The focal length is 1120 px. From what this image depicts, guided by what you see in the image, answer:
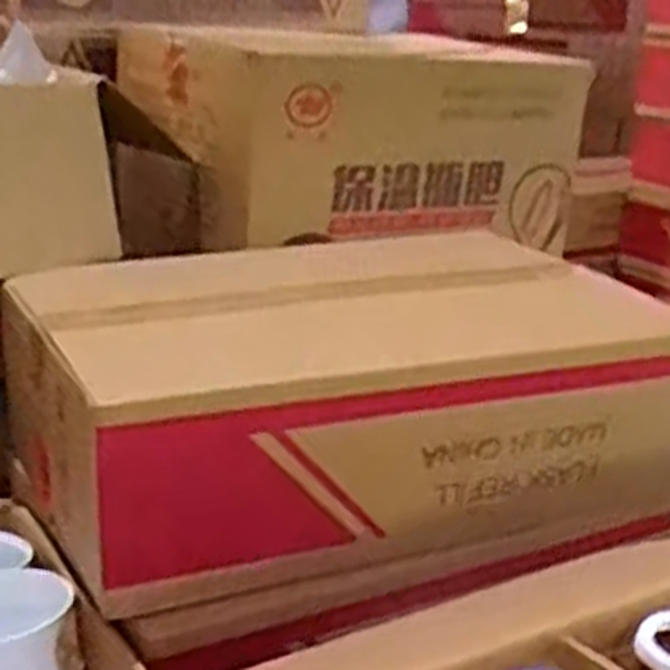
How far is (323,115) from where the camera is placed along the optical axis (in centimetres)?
145.4

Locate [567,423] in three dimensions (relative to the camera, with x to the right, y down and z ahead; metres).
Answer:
(0.239, 0.091, 1.150)

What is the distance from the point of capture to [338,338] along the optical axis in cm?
129.3

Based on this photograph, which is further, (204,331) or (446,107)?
(446,107)

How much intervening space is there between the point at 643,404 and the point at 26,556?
2.193ft

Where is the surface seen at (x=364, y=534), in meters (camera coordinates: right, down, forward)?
(0.028, 0.193, 1.081)

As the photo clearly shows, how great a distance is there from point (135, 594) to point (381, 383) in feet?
0.986

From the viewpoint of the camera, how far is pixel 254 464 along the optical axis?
1.022m

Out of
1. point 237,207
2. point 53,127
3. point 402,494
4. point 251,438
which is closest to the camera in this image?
point 251,438

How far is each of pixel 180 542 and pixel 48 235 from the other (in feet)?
1.750

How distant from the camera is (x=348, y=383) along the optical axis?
1060mm

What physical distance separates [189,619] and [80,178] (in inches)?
23.29

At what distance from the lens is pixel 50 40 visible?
163.2 cm

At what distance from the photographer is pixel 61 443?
107.4 cm

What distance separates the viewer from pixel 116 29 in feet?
5.669

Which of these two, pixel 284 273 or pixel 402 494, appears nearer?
pixel 402 494

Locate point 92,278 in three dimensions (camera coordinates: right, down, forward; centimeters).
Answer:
(-28.1, -6.5, 131.6)

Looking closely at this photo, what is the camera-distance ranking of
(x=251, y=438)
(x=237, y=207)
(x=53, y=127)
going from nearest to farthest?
(x=251, y=438)
(x=53, y=127)
(x=237, y=207)

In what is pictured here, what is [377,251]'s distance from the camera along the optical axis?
1.403m

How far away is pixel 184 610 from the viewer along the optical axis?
1007 millimetres

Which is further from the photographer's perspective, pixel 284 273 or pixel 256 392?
pixel 284 273

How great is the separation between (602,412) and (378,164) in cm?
52.4

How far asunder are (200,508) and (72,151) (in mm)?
522
